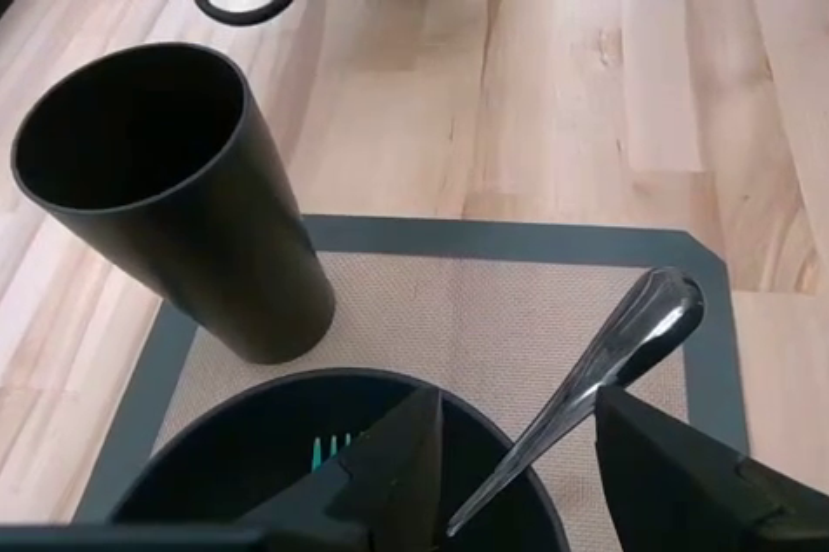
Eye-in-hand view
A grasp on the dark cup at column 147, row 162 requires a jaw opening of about 2.7 inches.
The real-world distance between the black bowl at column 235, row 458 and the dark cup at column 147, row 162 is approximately 4.7 inches.
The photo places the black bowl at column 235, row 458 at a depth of 7.5 inches.
